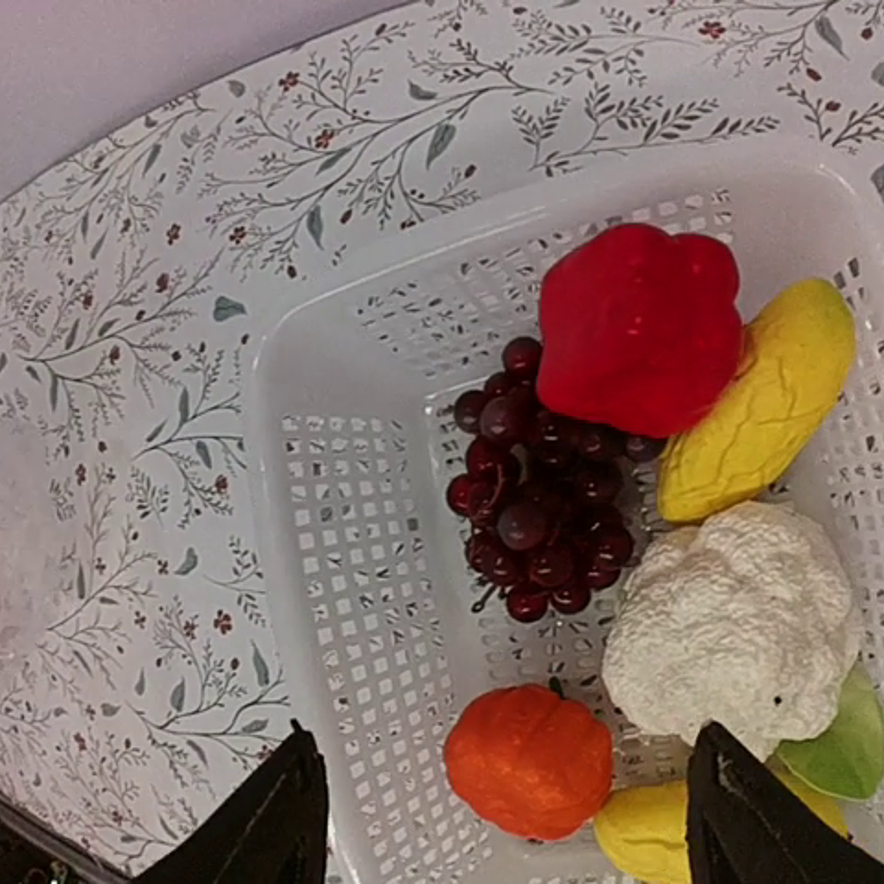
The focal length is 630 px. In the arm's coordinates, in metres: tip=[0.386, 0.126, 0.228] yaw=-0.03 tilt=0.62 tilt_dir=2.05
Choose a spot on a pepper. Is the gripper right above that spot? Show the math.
Pepper: at (638, 317)
Going straight down, the gripper lands at: (631, 599)
Error right in the image ≈ 0.013 m
Error up in the image ≈ 0.093 m
Image right, in the arm's axes = (cos(yaw), sin(yaw)) = (cos(-0.03), sin(-0.03)) = (1.000, -0.030)
Image up, in the arm's axes = (-sin(yaw), cos(yaw)) = (0.030, 1.000)
Move = error right * image right + error up * image up = 0.013 * (1.000, -0.030) + 0.093 * (0.030, 1.000) = (0.016, 0.093) m
New position = tip + move = (0.386, 0.126) + (0.016, 0.093) = (0.402, 0.219) m
Length of the move = sqrt(0.016^2 + 0.093^2) = 0.094 m
Lined up (within 0.02 m)? 0.094 >= 0.02, so no
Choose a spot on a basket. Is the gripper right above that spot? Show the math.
Basket: at (356, 442)
Going straight down, the gripper lands at: (631, 599)
Error right in the image ≈ -0.126 m
Error up in the image ≈ 0.068 m
Image right, in the arm's axes = (cos(yaw), sin(yaw)) = (cos(-0.03), sin(-0.03)) = (1.000, -0.030)
Image up, in the arm's axes = (-sin(yaw), cos(yaw)) = (0.030, 1.000)
Move = error right * image right + error up * image up = -0.126 * (1.000, -0.030) + 0.068 * (0.030, 1.000) = (-0.124, 0.072) m
New position = tip + move = (0.386, 0.126) + (-0.124, 0.072) = (0.262, 0.198) m
Length of the move = sqrt((-0.124)^2 + 0.072^2) = 0.143 m
Lined up (within 0.02 m)? 0.143 >= 0.02, so no
